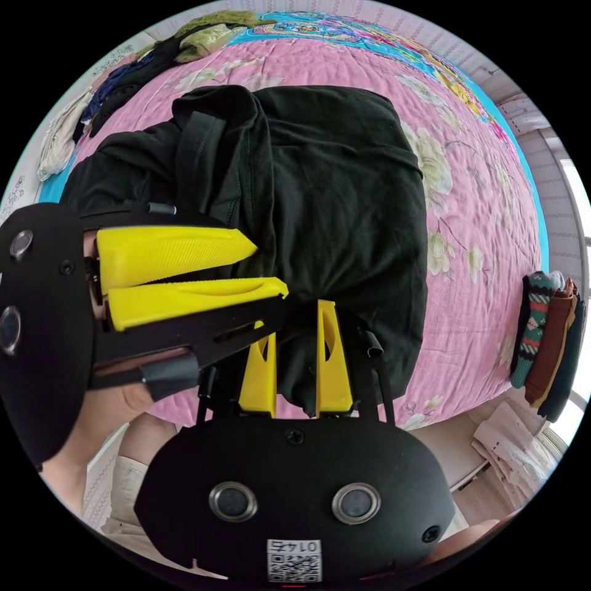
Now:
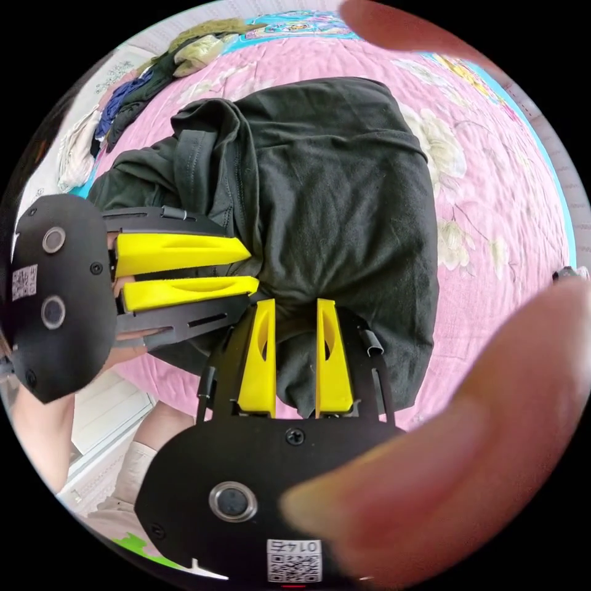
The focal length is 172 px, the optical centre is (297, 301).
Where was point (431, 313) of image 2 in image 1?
[422, 311]
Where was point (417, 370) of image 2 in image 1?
[409, 363]
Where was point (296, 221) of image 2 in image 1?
[307, 222]
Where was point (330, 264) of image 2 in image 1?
[338, 266]
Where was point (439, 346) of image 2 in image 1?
[424, 341]
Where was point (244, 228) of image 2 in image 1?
[252, 219]
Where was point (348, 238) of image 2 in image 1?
[356, 243]
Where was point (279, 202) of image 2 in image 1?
[289, 201]
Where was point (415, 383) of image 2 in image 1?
[407, 375]
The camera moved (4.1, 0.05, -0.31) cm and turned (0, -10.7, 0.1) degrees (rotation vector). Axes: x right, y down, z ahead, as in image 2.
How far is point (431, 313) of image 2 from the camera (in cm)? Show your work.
Same point in image 1: (422, 311)
Lens distortion: too large to triangulate
Estimated depth ~ 14.6 cm
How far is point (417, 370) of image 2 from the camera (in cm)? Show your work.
Same point in image 1: (409, 363)
Lens distortion: too large to triangulate
Estimated depth ~ 15.9 cm
